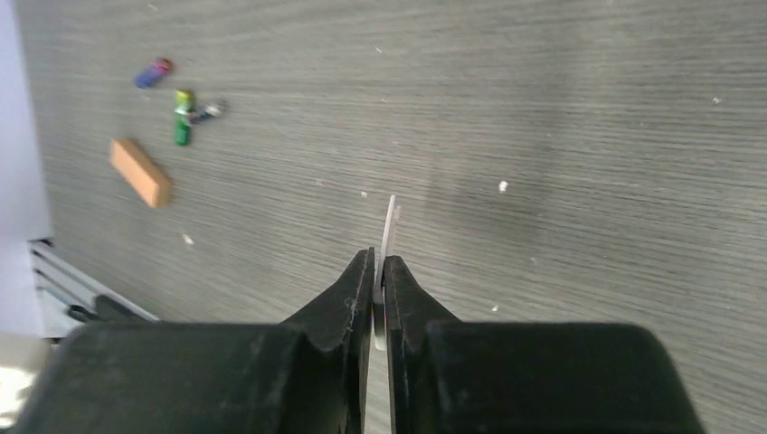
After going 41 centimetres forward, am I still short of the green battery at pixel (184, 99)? no
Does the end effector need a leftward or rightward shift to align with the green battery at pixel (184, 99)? Left!
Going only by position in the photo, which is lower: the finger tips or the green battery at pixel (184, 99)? The finger tips
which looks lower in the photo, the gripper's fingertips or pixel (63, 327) Pixel (63, 327)
